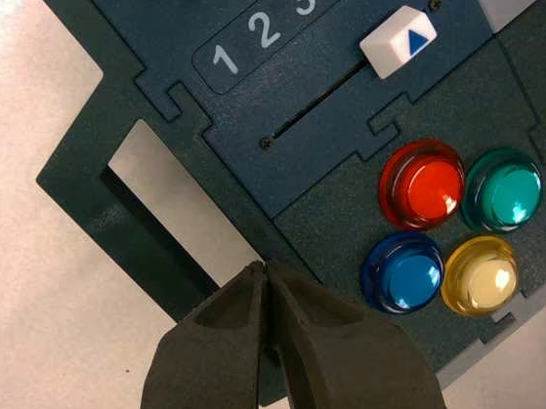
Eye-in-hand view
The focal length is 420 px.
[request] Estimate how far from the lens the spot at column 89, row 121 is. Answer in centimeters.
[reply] 12 cm.
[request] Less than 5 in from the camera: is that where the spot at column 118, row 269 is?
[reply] No.
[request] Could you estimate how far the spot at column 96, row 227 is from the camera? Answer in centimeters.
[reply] 13 cm.
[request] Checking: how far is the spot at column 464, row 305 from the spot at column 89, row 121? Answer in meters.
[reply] 0.15 m.
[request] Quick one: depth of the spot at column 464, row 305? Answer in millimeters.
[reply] 169 mm.
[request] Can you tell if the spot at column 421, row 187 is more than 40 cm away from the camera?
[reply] No.
